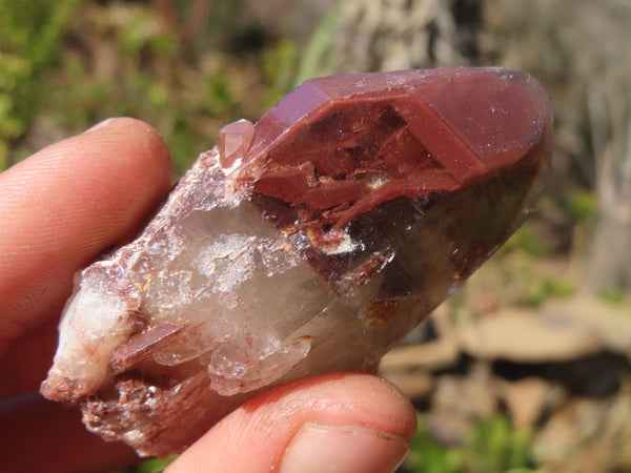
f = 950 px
The depth at the mineral specimen at (299, 245) is 11.0cm.
Measured point to point, the surface at (370, 341) and the mineral specimen at (299, 245) are 1.7cm apart.
The surface at (372, 179) lies at roughly 10.8cm from the camera.
